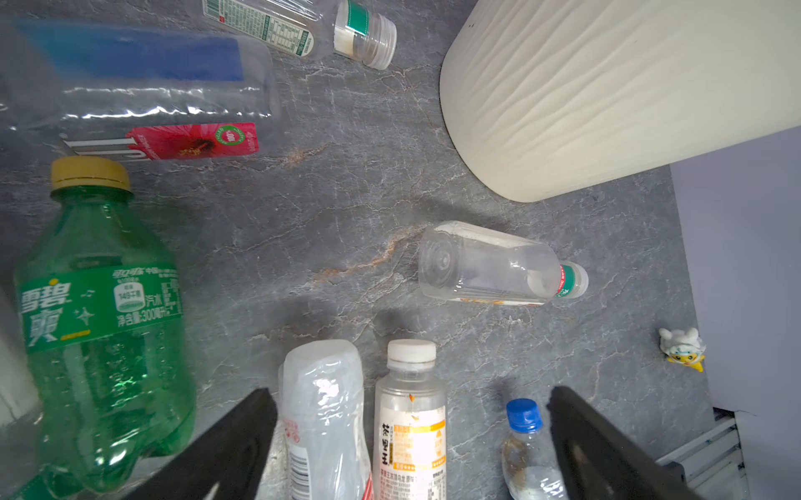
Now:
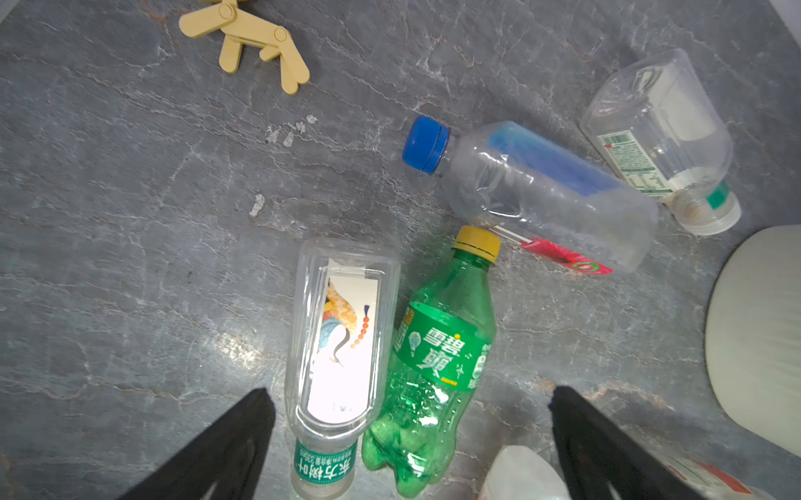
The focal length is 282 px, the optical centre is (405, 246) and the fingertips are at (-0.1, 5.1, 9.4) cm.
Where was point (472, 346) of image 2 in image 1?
[87, 281]
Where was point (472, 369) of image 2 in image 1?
[110, 304]
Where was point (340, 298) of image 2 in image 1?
out of view
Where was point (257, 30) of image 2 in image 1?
out of view
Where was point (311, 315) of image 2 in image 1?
out of view
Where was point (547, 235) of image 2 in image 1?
[129, 120]
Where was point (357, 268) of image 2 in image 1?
out of view
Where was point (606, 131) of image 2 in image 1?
[202, 4]
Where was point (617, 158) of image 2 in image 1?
[243, 28]
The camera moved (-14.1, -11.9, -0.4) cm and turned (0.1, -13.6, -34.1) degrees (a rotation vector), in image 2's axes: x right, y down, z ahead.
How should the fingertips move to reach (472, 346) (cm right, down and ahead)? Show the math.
In image 1: (87, 281)
Lens distortion: small
With the camera's turn undone = (87, 281) rotated by (-0.1, 13.6, 34.1) degrees = (233, 142)
Disparity in x = 233 - 472 = -239 px
Pixels from centre = 233 - 405 = -172 px
Depth = (focal length * move right - pixels from centre * move ahead) / disparity = (282 * (-14.1) - (-172) * (-0.4)) / (-239) = (-3976.2 - 68.8) / (-239) = -4045 / (-239) = 16.9 cm
Right of the camera ≈ 4.0 cm
Down from the camera ≈ 5.6 cm
Offset = (right, down, depth) - fingertips = (4.0, 5.6, 16.9) - (-0.1, 5.1, 9.4) = (4.1, 0.5, 7.5) cm
Would closing now pinch that exact spot? no
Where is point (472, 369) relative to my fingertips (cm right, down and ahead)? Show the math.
In image 1: (110, 304)
Lens distortion: small
With the camera's turn undone = (110, 304) rotated by (-0.1, 13.6, 34.1) degrees = (236, 167)
Disparity in x = 236 - 472 = -236 px
Pixels from centre = 236 - 405 = -169 px
Depth = (focal length * move right - pixels from centre * move ahead) / disparity = (282 * (-14.1) - (-169) * (-0.4)) / (-236) = (-3976.2 - 67.6) / (-236) = -4043.8 / (-236) = 17.1 cm
Right of the camera ≈ 4.1 cm
Down from the camera ≈ 7.0 cm
Offset = (right, down, depth) - fingertips = (4.1, 7.0, 17.1) - (-0.1, 5.1, 9.4) = (4.2, 1.9, 7.7) cm
Would closing now pinch that exact spot? no
